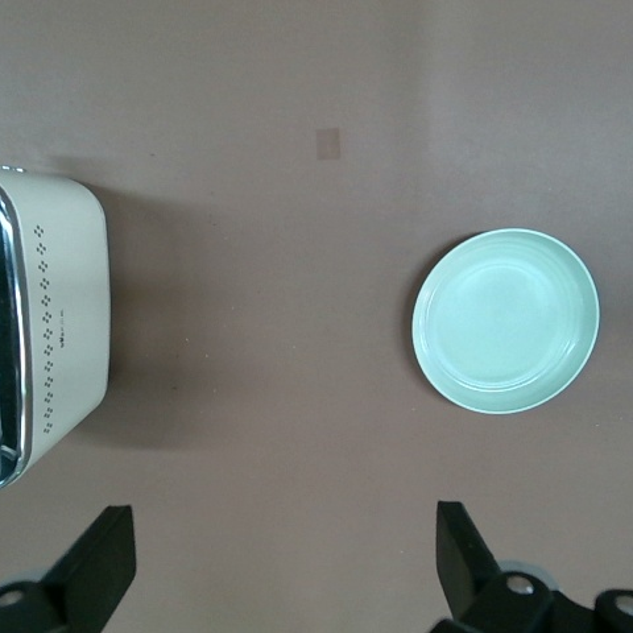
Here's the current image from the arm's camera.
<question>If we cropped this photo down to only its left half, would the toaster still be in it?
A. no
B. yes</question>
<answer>B.</answer>
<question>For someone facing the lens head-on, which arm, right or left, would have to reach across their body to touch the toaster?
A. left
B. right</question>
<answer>A.</answer>
